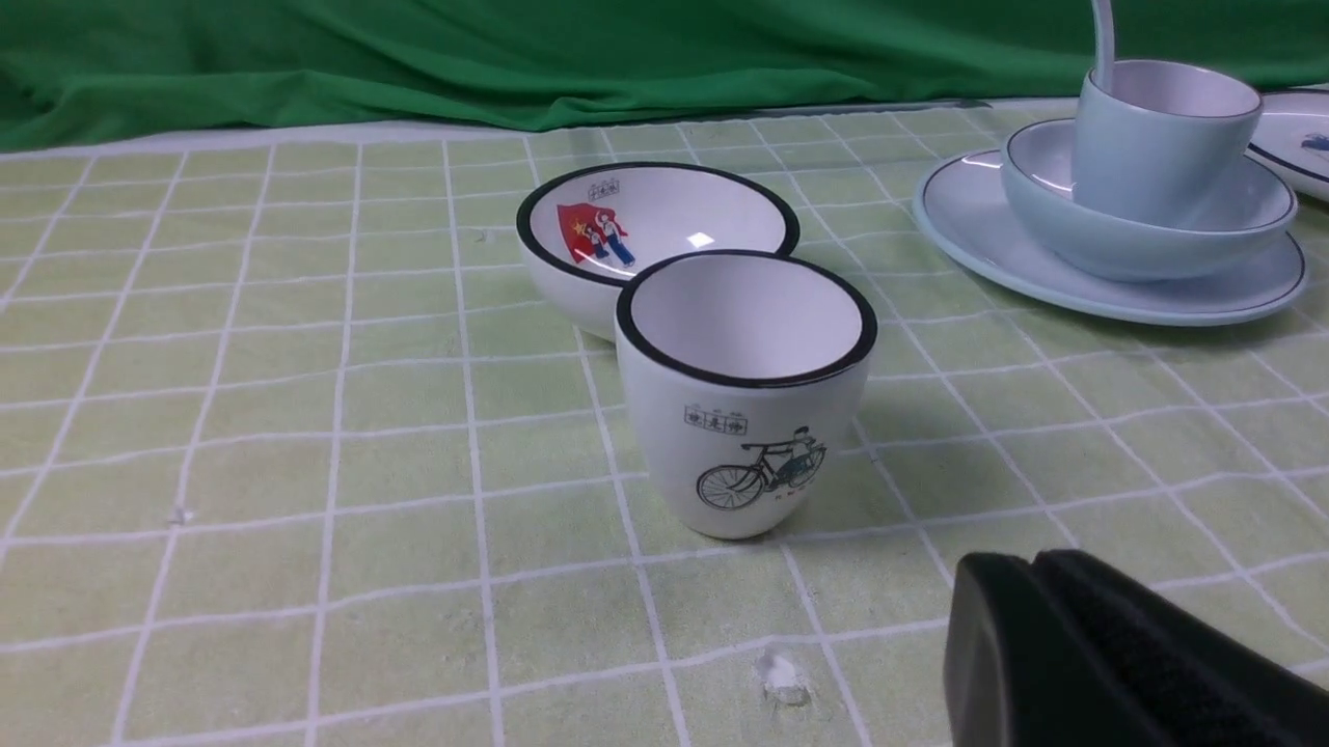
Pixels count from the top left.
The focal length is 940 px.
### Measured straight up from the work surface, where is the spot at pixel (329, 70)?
It's 28 mm up.

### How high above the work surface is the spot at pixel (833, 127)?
It's 0 mm up.

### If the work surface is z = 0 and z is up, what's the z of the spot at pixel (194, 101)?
It's 19 mm up.

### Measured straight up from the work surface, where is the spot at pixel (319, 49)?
Its height is 41 mm.

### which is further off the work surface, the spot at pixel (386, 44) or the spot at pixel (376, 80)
It's the spot at pixel (386, 44).

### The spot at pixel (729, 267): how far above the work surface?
It's 71 mm up.

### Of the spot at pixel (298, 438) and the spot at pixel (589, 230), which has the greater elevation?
It's the spot at pixel (589, 230).

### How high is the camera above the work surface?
The camera is at 223 mm.

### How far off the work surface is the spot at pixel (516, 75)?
Its height is 24 mm.

